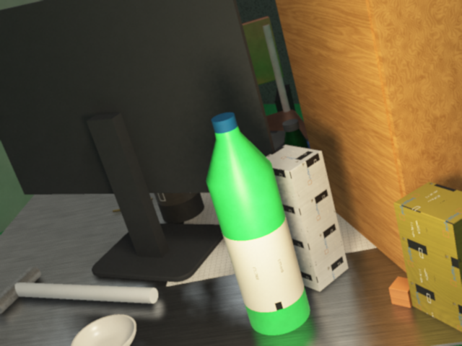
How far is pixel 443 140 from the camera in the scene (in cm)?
85.0

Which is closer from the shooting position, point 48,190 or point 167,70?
point 167,70

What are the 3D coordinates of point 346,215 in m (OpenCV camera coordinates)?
(0.197, 0.072, 1.109)

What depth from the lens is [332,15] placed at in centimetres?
87.0

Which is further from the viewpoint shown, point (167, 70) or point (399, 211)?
point (167, 70)

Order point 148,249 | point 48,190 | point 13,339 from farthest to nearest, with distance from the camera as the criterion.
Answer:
1. point 48,190
2. point 148,249
3. point 13,339

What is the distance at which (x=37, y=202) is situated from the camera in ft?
5.23

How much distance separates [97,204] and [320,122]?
63.2 centimetres

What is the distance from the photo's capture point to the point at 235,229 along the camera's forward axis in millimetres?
837

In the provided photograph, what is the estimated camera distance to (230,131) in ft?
2.65

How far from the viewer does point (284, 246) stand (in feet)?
2.82

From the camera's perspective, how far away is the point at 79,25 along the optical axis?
1.02m

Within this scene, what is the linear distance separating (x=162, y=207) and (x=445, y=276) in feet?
2.09

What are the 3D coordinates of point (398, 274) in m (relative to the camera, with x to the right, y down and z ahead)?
(0.244, 0.149, 0.949)

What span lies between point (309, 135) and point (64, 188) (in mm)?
467

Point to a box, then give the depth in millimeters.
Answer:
(310,214), 921 millimeters

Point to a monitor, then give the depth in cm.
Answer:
(127, 112), 106.6 cm

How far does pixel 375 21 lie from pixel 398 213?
23.8 centimetres

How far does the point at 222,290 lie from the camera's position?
1033 millimetres
